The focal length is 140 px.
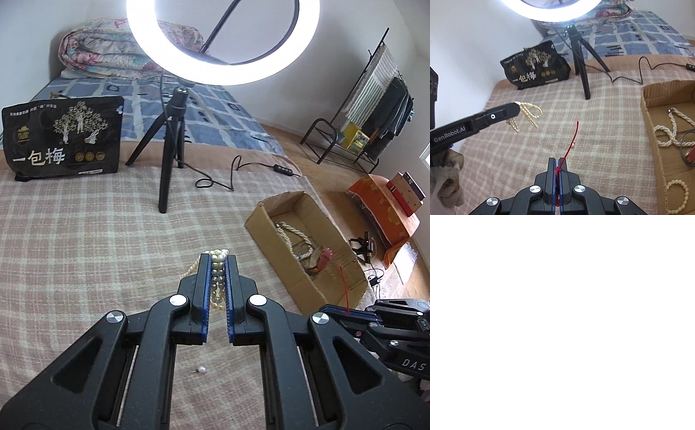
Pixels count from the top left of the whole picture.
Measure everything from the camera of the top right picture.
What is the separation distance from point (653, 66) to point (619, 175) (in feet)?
1.163

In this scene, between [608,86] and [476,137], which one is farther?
[476,137]

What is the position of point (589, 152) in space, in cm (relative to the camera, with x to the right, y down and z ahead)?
(5.6, 9.1, 26.6)

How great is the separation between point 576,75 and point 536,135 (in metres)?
0.247

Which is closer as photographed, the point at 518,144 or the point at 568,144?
the point at 568,144

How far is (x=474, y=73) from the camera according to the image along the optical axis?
543 millimetres

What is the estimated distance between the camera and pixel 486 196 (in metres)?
0.271

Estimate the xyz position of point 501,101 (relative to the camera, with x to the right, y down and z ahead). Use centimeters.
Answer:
(-26.5, -3.3, 56.2)

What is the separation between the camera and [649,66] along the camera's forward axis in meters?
0.353

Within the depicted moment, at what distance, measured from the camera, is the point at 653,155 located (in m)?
0.194

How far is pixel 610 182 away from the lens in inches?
8.19

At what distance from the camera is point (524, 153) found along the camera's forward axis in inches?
12.86

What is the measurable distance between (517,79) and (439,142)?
0.460 metres

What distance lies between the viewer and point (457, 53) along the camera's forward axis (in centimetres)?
45.5

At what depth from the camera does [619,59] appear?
0.443 metres

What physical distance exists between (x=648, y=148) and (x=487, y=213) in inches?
10.58

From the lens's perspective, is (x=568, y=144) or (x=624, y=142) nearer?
(x=624, y=142)
